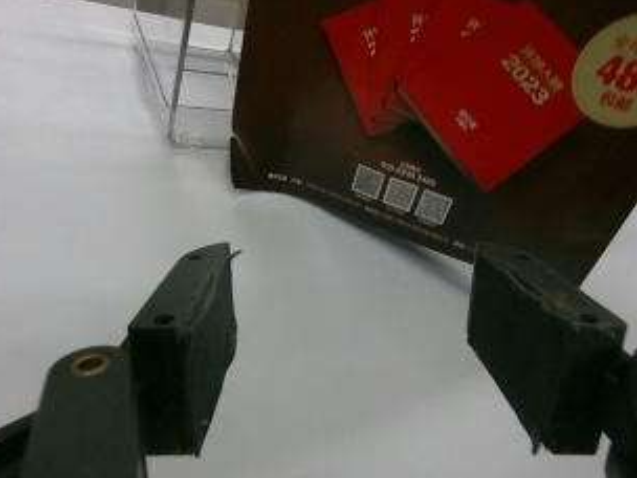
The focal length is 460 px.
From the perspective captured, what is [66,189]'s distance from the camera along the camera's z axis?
215 millimetres

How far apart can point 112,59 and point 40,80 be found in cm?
5.9

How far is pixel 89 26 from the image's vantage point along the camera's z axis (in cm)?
34.2

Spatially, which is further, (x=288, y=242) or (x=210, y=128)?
(x=210, y=128)

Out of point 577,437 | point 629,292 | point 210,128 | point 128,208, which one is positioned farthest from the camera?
point 629,292

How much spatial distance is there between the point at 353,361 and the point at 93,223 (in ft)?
0.437

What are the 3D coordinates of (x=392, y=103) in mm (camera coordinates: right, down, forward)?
(38, -68, 231)

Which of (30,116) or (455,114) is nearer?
(455,114)

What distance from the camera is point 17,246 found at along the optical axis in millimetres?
184

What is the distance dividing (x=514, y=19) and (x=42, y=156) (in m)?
0.232

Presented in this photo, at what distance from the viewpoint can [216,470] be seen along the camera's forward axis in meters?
0.150

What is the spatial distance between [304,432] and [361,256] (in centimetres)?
11.1

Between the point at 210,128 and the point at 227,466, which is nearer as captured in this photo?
the point at 227,466

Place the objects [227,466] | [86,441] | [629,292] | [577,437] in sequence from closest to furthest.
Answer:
[86,441], [577,437], [227,466], [629,292]

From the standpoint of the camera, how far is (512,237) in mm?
241

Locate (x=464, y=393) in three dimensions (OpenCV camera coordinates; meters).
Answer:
(0.068, 0.072, 0.212)

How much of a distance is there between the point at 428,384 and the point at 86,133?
224mm

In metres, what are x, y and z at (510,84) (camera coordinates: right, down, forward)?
(0.088, -0.071, 0.210)

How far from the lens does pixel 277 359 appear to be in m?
0.190

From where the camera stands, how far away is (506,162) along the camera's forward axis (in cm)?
22.6

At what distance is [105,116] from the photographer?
0.269 meters

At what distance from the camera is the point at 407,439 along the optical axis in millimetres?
184

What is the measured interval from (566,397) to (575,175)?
0.578ft
